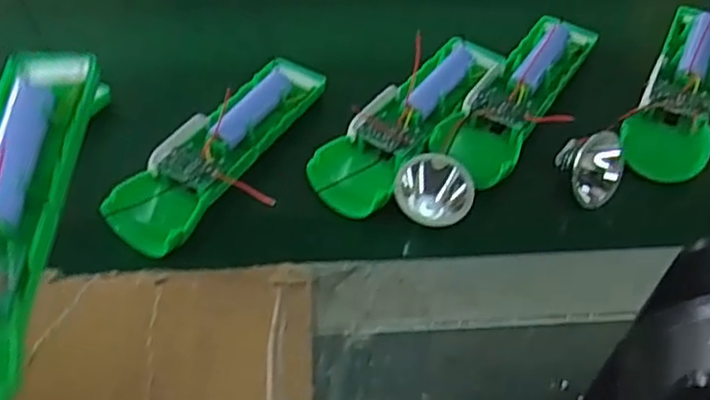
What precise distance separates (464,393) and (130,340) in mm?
164

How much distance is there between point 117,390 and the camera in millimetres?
333

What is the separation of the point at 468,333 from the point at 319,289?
7.9cm

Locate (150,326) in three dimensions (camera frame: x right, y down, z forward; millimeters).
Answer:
(-102, 63, 351)

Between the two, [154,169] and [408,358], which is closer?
[408,358]

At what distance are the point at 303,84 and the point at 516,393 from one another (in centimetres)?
22.1

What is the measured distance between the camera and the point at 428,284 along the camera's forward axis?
0.371 m

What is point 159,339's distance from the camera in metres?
0.348

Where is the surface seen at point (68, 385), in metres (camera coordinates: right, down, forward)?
(-0.134, 0.087, 0.330)

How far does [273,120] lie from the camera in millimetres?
419

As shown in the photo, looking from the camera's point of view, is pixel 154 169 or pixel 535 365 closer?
pixel 535 365

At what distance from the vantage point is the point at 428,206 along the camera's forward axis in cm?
39.9

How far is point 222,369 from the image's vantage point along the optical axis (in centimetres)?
34.0

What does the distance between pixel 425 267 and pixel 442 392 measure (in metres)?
0.068

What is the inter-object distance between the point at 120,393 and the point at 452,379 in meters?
0.158

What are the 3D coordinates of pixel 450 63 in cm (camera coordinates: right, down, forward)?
(5.7, -8.2, 42.5)

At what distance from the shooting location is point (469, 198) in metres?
0.381

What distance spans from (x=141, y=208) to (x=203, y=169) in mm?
41

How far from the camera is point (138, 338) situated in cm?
34.8

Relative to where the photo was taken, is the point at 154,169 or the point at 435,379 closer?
the point at 435,379

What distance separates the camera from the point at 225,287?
36.4 centimetres
